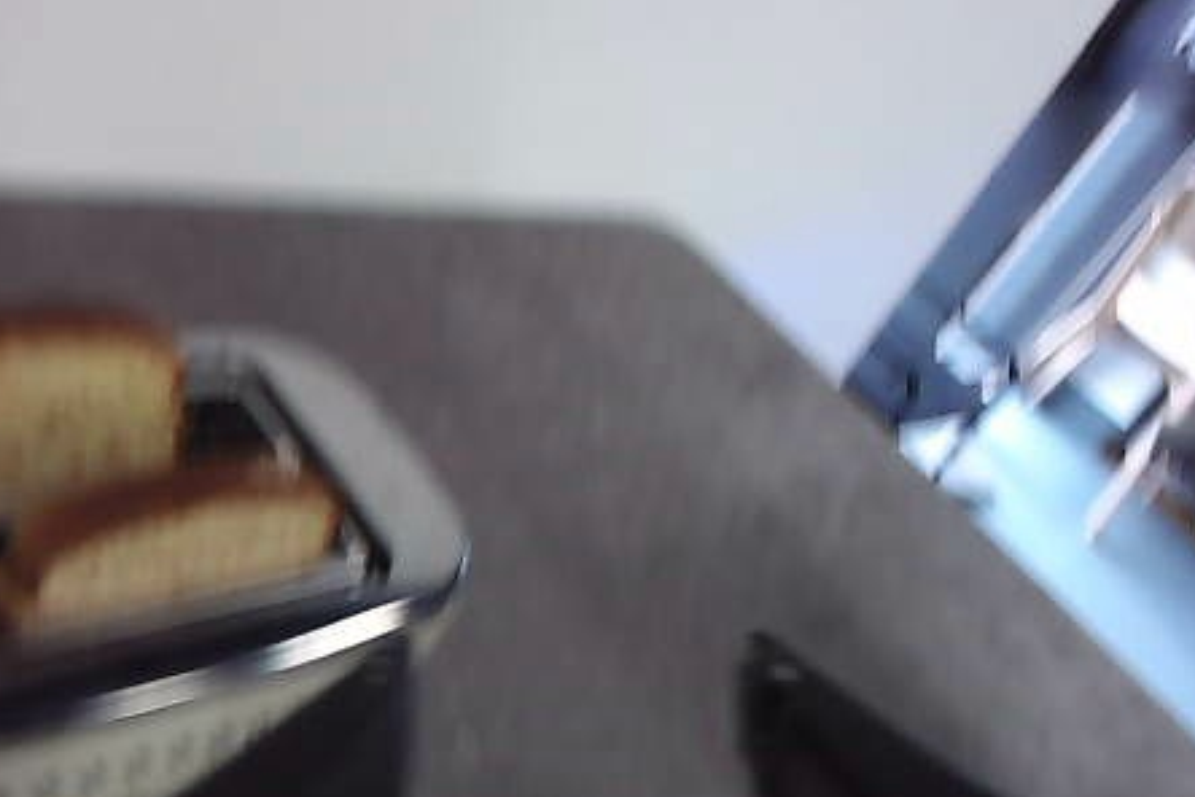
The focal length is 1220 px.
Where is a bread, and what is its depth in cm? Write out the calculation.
Position in the image: (12, 407)
Endpoints: (6, 313), (6, 510)
Apparent size = 510 - 313 = 197 px
Real size ~ 6.2 cm
Depth = focal length * real size / apparent size = 1220 * 6.2 / 197 = 38.4 cm
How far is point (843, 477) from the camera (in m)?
1.012
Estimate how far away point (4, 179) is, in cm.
80.8
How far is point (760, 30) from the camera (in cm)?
115.3
